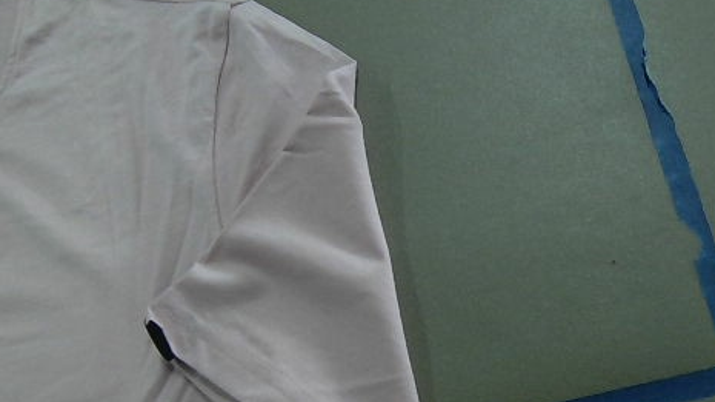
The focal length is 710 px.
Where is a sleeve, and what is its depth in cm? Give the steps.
Position in the image: (280, 322)
Opposite edges: (155, 344), (395, 297)
Size in pixels = sqrt((395 - 155)**2 + (344 - 297)**2) = 245 px
True size ~ 10.1 cm
Depth = focal length * true size / size in pixels = 710 * 10.1 / 245 = 29.3 cm
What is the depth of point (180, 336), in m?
0.294
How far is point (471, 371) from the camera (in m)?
0.279
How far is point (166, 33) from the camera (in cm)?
34.8
